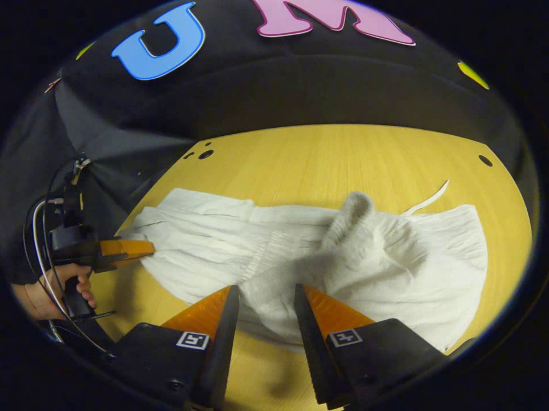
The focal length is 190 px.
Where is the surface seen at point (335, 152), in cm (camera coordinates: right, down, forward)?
(15.3, -14.9, 42.2)

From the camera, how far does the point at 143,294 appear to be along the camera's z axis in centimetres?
24.8

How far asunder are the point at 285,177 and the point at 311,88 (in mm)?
285

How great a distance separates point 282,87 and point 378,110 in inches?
10.96

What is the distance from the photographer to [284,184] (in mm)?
378

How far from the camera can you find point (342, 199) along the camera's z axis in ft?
1.01

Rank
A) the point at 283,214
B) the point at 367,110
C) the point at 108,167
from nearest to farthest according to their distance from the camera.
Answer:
the point at 283,214 → the point at 367,110 → the point at 108,167

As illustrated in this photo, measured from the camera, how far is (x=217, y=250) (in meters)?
0.28

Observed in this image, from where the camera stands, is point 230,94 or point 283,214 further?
point 230,94

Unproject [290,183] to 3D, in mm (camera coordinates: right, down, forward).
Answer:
(33, -52, 377)

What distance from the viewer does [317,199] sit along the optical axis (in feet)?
1.06

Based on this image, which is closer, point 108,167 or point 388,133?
point 388,133

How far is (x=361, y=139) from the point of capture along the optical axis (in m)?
0.44

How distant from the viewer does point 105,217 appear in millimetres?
555

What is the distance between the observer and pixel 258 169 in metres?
0.44

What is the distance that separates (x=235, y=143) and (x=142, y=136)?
45.2 cm

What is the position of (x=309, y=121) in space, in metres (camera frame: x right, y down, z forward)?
(0.116, -0.302, 0.518)

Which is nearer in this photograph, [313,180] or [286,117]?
[313,180]

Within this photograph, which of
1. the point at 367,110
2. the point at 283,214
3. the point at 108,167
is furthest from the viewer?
the point at 108,167

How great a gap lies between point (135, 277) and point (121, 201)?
0.67m

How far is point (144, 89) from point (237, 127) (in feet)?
1.22

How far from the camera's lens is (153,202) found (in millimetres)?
476

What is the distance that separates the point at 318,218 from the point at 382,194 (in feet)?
0.46
